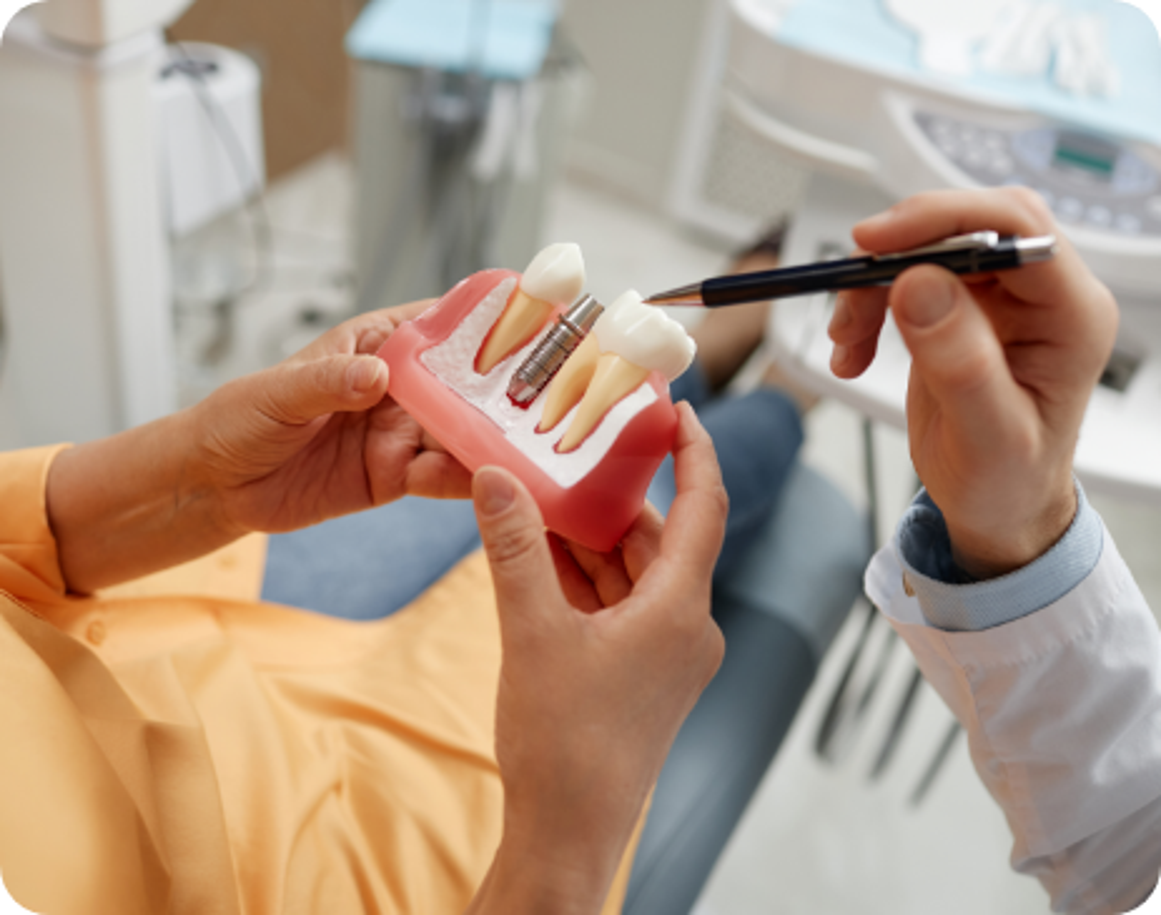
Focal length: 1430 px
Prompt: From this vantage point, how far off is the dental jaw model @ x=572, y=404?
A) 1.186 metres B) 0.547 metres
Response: B

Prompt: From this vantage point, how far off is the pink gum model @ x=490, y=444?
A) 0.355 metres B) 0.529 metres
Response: B

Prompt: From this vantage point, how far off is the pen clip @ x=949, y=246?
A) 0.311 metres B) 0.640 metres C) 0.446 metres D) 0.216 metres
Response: C

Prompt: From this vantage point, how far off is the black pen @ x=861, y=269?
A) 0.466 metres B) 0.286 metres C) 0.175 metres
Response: A

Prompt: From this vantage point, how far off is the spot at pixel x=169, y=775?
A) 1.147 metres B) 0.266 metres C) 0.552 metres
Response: C

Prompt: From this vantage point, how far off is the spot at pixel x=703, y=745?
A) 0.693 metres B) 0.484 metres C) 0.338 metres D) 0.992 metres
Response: A

